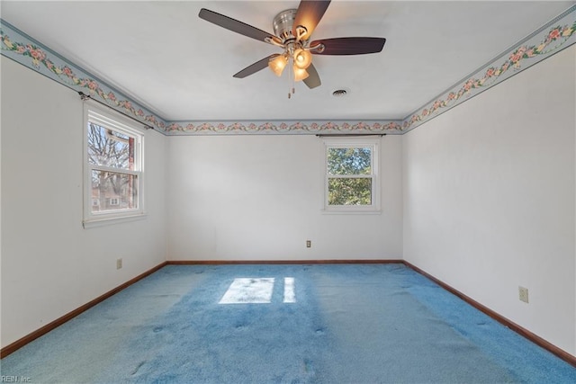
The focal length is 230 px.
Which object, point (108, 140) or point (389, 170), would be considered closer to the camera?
point (108, 140)

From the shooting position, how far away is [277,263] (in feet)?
11.9

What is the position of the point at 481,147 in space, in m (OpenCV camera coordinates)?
(1.85, -0.43, 2.21)

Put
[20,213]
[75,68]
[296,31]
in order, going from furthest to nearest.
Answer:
[75,68] > [20,213] > [296,31]

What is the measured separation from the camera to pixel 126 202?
295 cm

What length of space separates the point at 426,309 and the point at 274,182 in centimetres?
249

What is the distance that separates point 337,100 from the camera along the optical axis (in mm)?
2895

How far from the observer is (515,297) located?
1904 millimetres

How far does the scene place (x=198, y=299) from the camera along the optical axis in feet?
8.13

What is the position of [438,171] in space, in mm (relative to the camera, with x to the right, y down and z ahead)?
(1853, -254, 2848)

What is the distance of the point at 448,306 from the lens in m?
2.31

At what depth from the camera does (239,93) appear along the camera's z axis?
2.70 m

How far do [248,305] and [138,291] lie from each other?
4.45 ft

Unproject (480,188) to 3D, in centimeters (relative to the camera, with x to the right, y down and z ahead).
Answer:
(186, -3, 224)

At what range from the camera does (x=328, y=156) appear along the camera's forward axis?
3.80 meters

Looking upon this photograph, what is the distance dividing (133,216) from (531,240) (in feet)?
13.1

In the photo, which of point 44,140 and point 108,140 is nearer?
point 44,140

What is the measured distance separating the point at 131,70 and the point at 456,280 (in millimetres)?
3978

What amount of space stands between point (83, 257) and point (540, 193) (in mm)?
3907

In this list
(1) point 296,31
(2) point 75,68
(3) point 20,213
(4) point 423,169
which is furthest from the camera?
(4) point 423,169

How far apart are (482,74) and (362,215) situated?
2.24m

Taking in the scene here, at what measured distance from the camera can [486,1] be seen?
1.41 meters

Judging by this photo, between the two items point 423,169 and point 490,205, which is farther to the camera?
point 423,169
